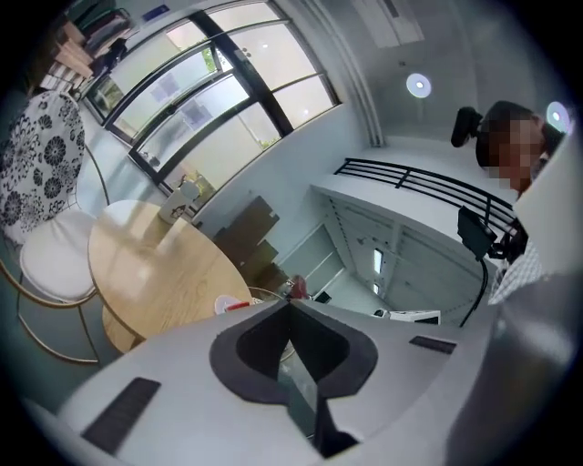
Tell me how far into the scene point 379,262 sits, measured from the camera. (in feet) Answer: 10.0 ft
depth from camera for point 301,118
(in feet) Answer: 8.1 ft
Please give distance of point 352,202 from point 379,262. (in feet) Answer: 6.3 ft
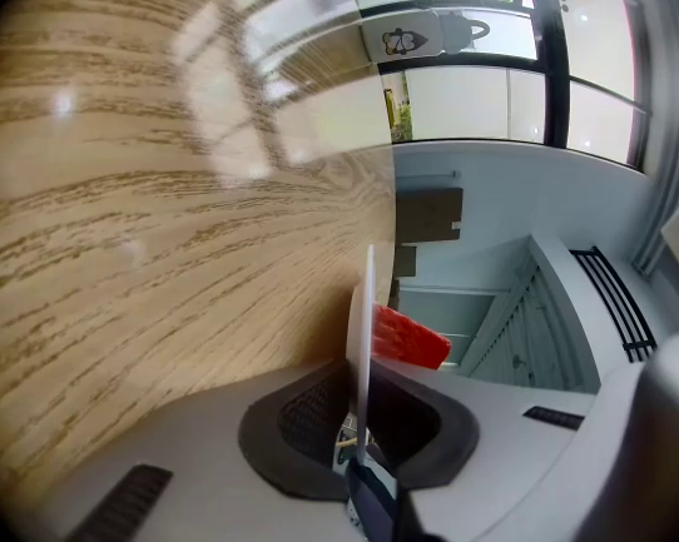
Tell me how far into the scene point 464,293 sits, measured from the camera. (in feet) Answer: 8.6 ft
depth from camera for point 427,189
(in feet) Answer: 6.3 ft
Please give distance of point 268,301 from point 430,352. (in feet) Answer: 0.4 ft
